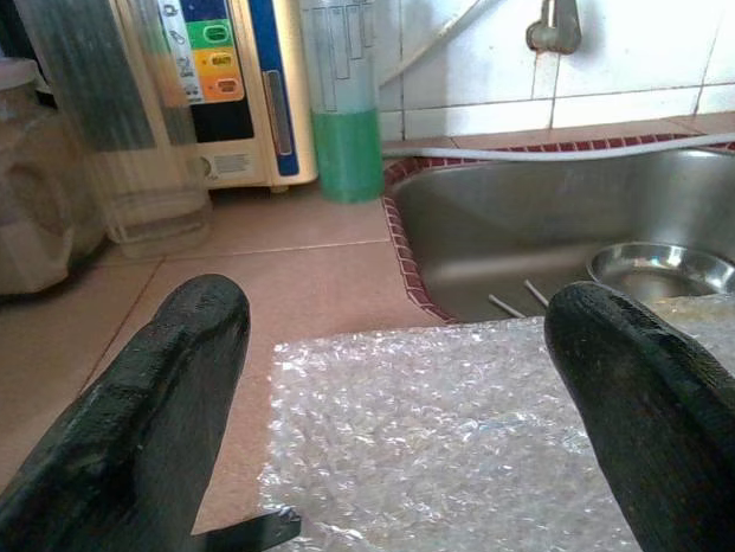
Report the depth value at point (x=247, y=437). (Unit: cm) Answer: I'd say 22 centimetres.
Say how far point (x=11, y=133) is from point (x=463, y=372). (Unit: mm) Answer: I get 310 millimetres.
